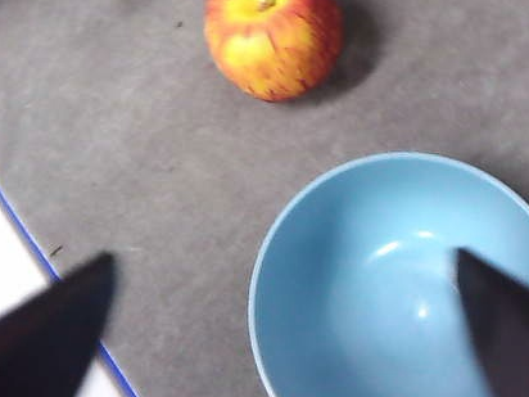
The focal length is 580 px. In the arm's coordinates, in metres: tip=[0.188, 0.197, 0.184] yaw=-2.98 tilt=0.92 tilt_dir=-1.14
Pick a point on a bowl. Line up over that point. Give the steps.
Bowl: at (358, 329)
Where the gripper would land: (404, 364)
Offset right in the image ≈ -0.020 m
Offset up in the image ≈ 0.015 m
Image right, in the arm's axes = (cos(yaw), sin(yaw)) = (cos(-2.98), sin(-2.98)) = (-0.987, -0.161)
Image up, in the arm's axes = (-sin(yaw), cos(yaw)) = (0.161, -0.987)
Move = offset right * image right + offset up * image up = -0.020 * (-0.987, -0.161) + 0.015 * (0.161, -0.987) = (0.022, -0.012) m
Target = tip + move = (0.188, 0.197) + (0.022, -0.012) = (0.210, 0.185) m
Length of the move = sqrt(0.022^2 + (-0.012)^2) = 0.025 m
Lined up already (within 0.02 m)? 0.025 >= 0.02, so no
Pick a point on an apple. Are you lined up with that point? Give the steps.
Apple: at (272, 32)
Where the gripper would land: (404, 364)
Offset right in the image ≈ -0.041 m
Offset up in the image ≈ 0.142 m
Image right, in the arm's axes = (cos(yaw), sin(yaw)) = (cos(-2.98), sin(-2.98)) = (-0.987, -0.161)
Image up, in the arm's axes = (-sin(yaw), cos(yaw)) = (0.161, -0.987)
Move = offset right * image right + offset up * image up = -0.041 * (-0.987, -0.161) + 0.142 * (0.161, -0.987) = (0.063, -0.134) m
Target = tip + move = (0.188, 0.197) + (0.063, -0.134) = (0.251, 0.063) m
Length of the move = sqrt(0.063^2 + (-0.134)^2) = 0.148 m
Lined up (within 0.02 m)? 0.148 >= 0.02, so no
